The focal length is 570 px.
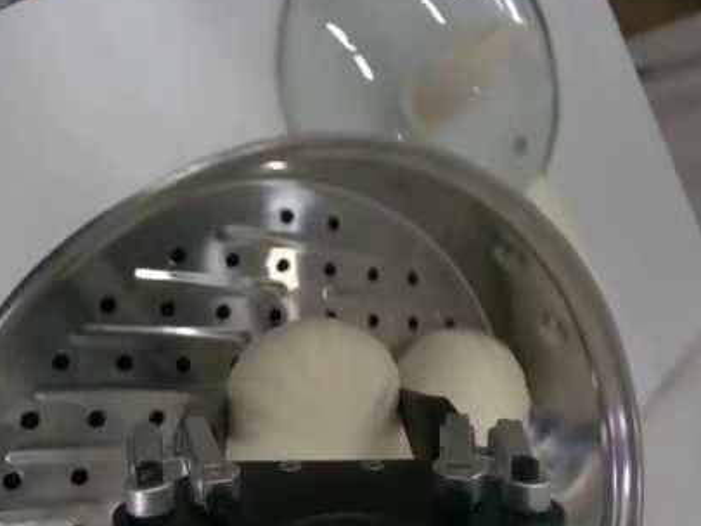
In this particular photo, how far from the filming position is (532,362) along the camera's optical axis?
0.306 m

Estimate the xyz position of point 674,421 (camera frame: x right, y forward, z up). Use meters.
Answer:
(0.328, 0.612, -0.162)

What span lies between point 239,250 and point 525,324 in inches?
5.97

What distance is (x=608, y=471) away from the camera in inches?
11.04

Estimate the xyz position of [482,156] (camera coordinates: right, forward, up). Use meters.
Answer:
(0.115, 0.525, 0.094)

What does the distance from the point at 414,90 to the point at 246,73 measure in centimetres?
14.5

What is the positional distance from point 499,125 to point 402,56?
0.116 m

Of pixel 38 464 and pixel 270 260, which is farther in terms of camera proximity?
pixel 270 260

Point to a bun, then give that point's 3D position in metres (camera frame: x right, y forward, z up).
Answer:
[314,390], at (-0.015, 0.231, -0.052)

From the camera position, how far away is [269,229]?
260mm

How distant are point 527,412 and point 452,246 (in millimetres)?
92

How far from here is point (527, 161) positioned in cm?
55.2

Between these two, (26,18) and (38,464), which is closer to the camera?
(38,464)

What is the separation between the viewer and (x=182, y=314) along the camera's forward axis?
0.787ft

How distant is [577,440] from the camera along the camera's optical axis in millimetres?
290

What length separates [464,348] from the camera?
0.286 m

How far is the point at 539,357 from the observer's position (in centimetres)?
30.2

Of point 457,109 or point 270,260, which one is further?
point 457,109
